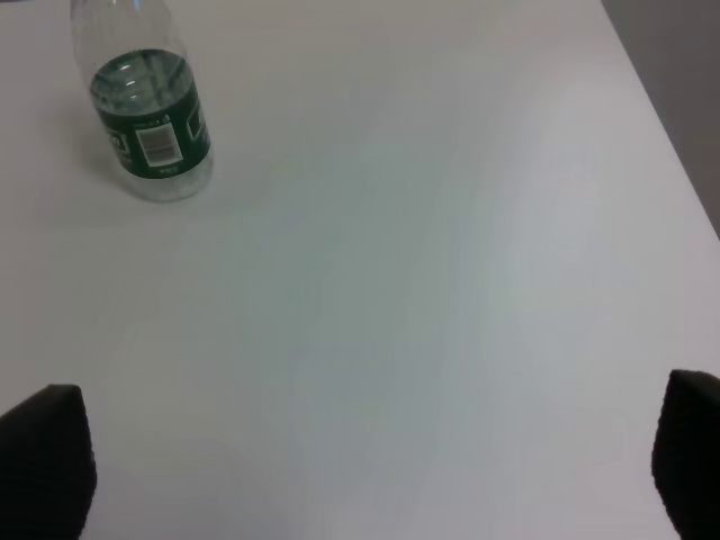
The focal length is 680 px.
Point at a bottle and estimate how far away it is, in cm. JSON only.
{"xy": [131, 56], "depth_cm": 37.4}
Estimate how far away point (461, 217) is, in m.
0.431
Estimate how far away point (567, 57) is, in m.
0.527
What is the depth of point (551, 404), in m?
0.353
